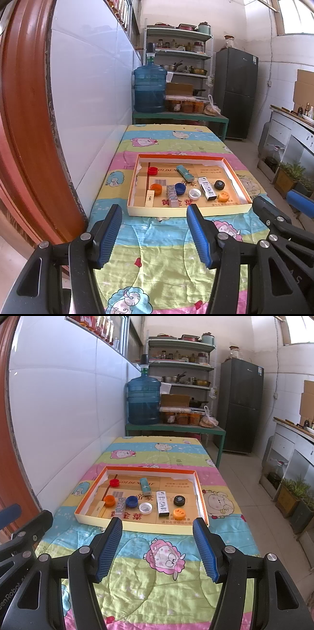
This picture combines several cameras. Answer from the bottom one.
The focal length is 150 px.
the point at (x=188, y=485) or the black cap located at (x=179, y=500) nearer to camera
The black cap located at (x=179, y=500)
i need the depth for the shallow orange-rimmed cardboard tray located at (x=199, y=492)
Answer in inches.
~15.2 in
Which of the teal tube located at (x=145, y=486) or the dark fridge located at (x=241, y=408) is the shorter distance from the camera?
The teal tube
Between the white box located at (x=163, y=503) and the point at (x=220, y=399), how much farther out is the latter (inches)?
~61.6 in
camera distance: the white cap located at (x=146, y=508) less than the point at (x=131, y=565)?
No
